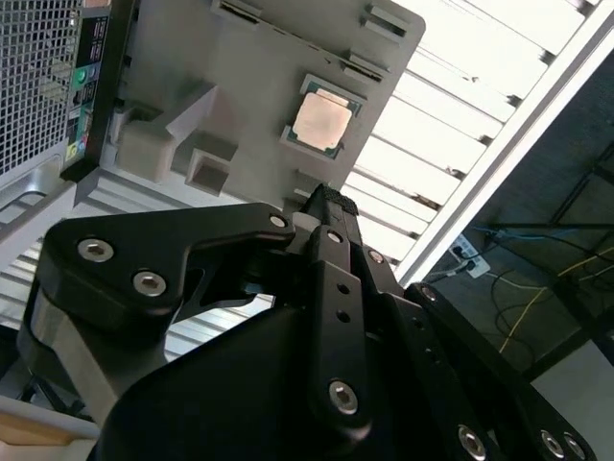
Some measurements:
- What's the spatial distance between the point at (161, 223) and the cpu located at (321, 119), in centimetres? A rough figure will do.
= 26
- What's the spatial distance between the point at (444, 265) and the point at (518, 275), in centimetres? A rough figure will do.
= 29
- What's the spatial distance between the point at (560, 16) and the point at (81, 265), in centimetres? A rough figure will do.
= 38
- What's the spatial distance between the point at (324, 166) and the point at (50, 129), in centimetres? A rough figure will do.
= 23
- Does the camera see the point at (444, 265) at a greater distance than the cpu located at (321, 119)?
= Yes
